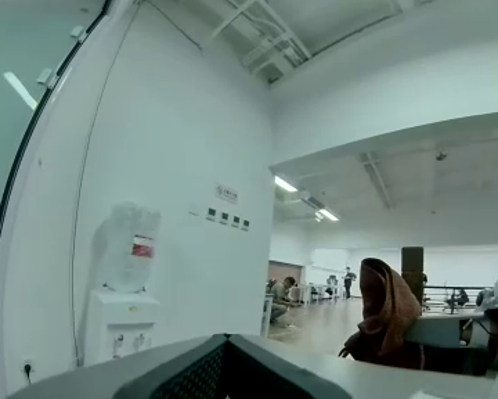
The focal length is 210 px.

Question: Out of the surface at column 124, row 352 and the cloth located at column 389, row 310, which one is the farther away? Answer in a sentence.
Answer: Between the surface at column 124, row 352 and the cloth located at column 389, row 310, the more distant from the lens is the surface at column 124, row 352.

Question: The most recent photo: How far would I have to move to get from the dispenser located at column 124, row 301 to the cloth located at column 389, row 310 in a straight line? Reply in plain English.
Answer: Straight-line distance, the dispenser located at column 124, row 301 to the cloth located at column 389, row 310: 0.95 m.

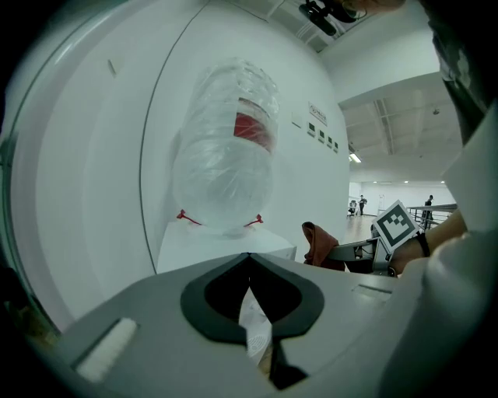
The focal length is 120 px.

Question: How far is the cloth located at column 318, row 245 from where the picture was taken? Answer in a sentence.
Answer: The cloth located at column 318, row 245 lies at roughly 0.21 m from the camera.

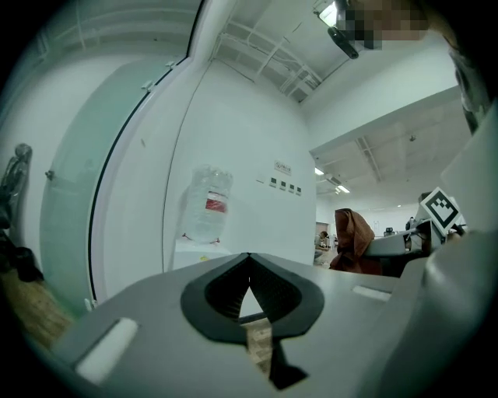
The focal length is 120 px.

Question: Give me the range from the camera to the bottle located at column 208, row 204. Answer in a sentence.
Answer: The distance from the camera to the bottle located at column 208, row 204 is 0.60 m.

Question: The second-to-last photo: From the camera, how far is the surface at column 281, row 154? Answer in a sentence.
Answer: The scene depth at the surface at column 281, row 154 is 0.57 m.

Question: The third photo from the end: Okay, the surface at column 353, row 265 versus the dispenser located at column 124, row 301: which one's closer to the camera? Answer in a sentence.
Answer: When the surface at column 353, row 265 and the dispenser located at column 124, row 301 are compared by distance to the camera, the closer is the dispenser located at column 124, row 301.

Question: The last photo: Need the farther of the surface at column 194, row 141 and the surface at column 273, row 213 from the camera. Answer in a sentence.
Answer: Of the surface at column 194, row 141 and the surface at column 273, row 213, the camera is farther from the surface at column 273, row 213.

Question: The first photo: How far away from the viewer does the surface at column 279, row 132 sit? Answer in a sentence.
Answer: The distance between the lens and the surface at column 279, row 132 is 2.23 m.

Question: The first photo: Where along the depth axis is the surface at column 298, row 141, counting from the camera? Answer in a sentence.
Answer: The surface at column 298, row 141 appears at a camera distance of 2.02 m.

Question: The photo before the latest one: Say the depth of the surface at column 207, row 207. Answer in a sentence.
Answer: In camera coordinates, the surface at column 207, row 207 has a depth of 0.22 m.

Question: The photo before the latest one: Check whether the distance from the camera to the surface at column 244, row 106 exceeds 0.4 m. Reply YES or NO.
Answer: NO

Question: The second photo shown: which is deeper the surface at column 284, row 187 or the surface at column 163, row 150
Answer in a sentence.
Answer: Measured from the camera, the farther of the surface at column 284, row 187 and the surface at column 163, row 150 is the surface at column 284, row 187.

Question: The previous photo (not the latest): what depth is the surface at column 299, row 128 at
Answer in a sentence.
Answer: Seen from the camera, the surface at column 299, row 128 lies at a depth of 0.63 m.

